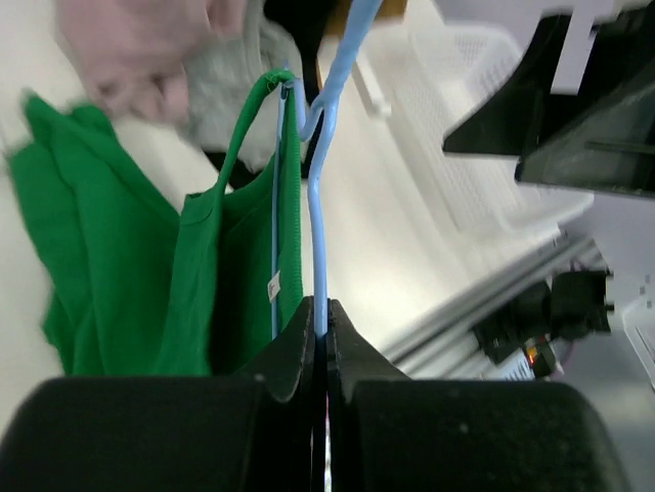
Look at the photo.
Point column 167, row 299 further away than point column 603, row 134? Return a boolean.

true

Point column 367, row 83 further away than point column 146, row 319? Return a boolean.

true

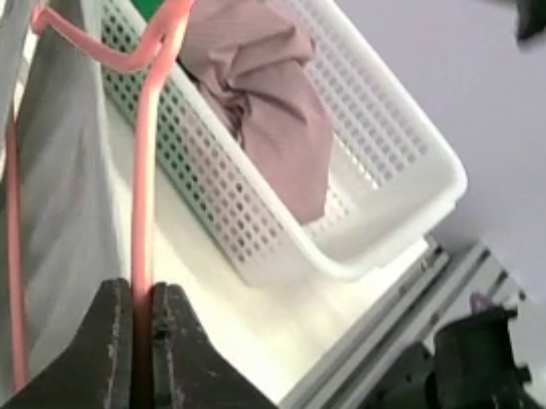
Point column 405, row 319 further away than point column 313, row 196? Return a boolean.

true

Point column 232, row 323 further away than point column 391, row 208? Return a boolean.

false

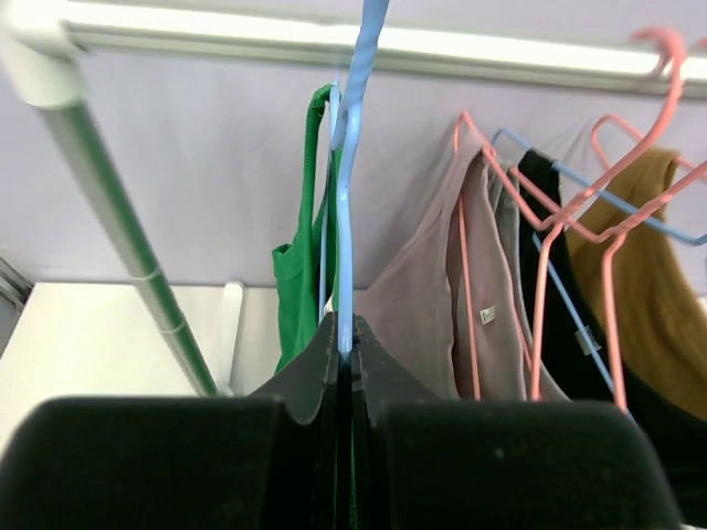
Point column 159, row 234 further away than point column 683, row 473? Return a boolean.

true

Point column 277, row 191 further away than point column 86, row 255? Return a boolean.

false

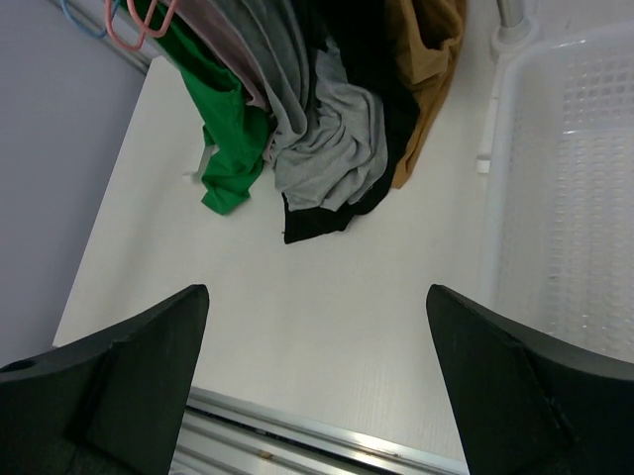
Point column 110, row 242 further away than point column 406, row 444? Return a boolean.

true

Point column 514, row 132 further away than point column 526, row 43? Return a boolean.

false

